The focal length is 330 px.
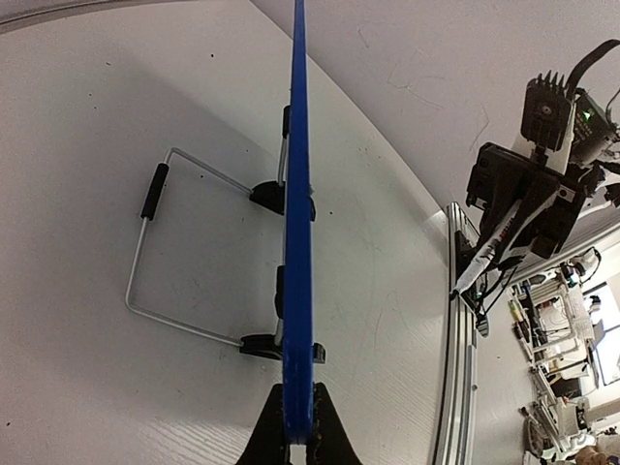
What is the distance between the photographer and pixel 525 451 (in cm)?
51.8

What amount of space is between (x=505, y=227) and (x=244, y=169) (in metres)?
0.264

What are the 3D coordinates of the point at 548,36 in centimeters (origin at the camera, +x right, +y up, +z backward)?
(51.3, 39.6, -47.2)

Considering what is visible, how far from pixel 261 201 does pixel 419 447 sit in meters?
0.355

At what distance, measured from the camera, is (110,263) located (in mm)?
212

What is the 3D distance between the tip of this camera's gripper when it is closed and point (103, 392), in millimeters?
157

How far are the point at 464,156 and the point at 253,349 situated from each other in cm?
66.8

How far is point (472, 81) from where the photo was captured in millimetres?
599

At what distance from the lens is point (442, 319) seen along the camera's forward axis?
50.7 cm

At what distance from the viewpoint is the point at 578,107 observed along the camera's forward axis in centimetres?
21.4

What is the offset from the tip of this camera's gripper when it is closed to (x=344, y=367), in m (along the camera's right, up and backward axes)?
(0.043, -0.093, -0.222)

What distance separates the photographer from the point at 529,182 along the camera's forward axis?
0.213m

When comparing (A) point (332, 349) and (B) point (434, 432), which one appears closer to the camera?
(A) point (332, 349)

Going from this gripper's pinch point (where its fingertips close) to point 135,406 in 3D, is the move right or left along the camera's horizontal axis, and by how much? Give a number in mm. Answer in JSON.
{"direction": "left", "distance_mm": 110}

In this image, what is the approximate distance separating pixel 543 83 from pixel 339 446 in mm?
227

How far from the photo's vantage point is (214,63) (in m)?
0.411

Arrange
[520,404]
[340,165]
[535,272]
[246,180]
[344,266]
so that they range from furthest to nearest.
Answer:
[535,272] > [520,404] > [340,165] > [344,266] > [246,180]

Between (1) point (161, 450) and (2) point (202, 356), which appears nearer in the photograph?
(1) point (161, 450)

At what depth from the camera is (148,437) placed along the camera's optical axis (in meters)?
0.171

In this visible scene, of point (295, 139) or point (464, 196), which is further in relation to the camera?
point (464, 196)

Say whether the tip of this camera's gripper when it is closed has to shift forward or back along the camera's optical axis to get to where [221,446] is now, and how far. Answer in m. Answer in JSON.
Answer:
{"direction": "forward", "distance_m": 0.106}

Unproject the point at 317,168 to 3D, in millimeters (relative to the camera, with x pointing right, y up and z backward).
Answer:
(21, 81, -454)

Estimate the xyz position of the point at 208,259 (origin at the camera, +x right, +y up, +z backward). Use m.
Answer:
(-0.079, -0.028, -0.273)

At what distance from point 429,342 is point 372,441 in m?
0.204

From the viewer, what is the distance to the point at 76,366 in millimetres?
163

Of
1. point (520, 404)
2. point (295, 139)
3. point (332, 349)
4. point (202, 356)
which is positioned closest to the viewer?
point (295, 139)

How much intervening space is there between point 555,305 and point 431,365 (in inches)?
120.19
